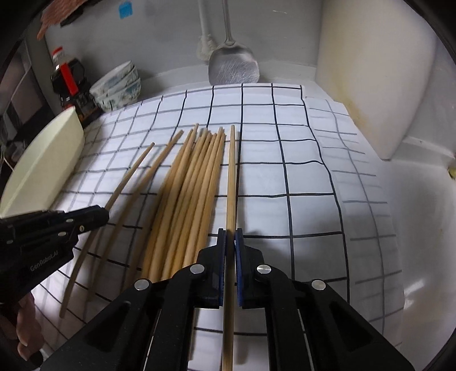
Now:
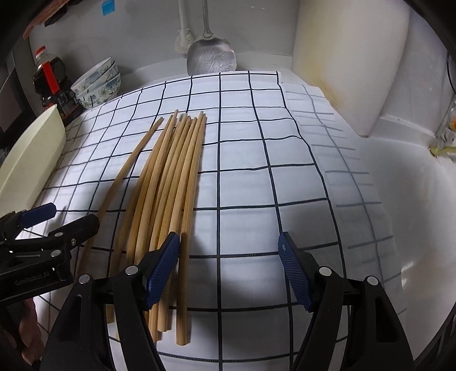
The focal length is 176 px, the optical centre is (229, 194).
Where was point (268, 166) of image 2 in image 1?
[286, 194]
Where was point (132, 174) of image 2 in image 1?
[150, 190]
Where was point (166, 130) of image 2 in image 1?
[185, 145]
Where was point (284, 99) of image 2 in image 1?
[307, 116]
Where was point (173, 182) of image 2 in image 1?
[191, 204]
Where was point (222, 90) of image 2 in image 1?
[244, 103]
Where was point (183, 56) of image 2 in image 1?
[204, 62]
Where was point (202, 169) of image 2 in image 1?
[219, 192]
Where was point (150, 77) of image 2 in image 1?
[172, 83]
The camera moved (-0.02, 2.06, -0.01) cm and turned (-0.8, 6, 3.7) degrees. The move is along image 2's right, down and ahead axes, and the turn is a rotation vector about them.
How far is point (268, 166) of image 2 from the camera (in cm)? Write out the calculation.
Match in image 1: (286, 194)
Lens distortion: small
With the camera's turn undone = (286, 194) rotated by (0.8, -6, -3.7) degrees = (266, 189)
Shift in y = 189 - 166 = 23 px
Pixels from centre = 189 - 194 = -5 px
Depth = (focal length · move down - pixels from centre · move ahead) / shift = (176 · 2.06 - (-5) · (-0.01)) / 23 = (362.56 - 0.05) / 23 = 362.51 / 23 = 15.8 cm
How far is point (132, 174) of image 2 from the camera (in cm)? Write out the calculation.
Match in image 1: (150, 190)
Lens distortion: too large to triangulate
Depth by eye ≈ 16.4 cm
